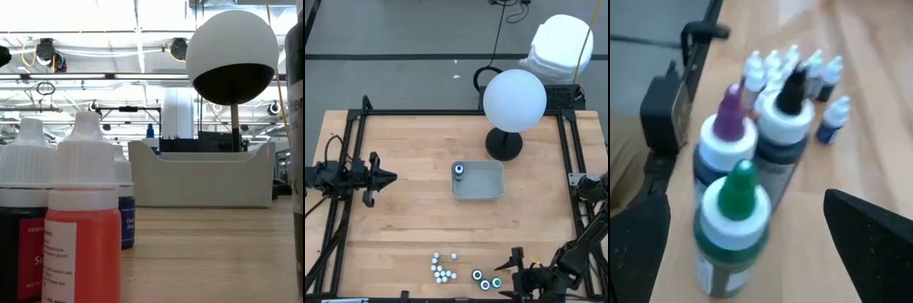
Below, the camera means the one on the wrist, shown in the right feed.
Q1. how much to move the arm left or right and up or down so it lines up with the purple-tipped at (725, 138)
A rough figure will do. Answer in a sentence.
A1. I'd say 0.01 meters left and 0.02 meters up.

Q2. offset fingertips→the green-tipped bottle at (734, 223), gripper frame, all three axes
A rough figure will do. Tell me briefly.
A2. Estimate: 0.01 meters left, 0.00 meters down and 0.01 meters back.

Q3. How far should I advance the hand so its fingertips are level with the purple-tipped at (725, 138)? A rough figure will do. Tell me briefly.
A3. Looks like 0.02 meters.

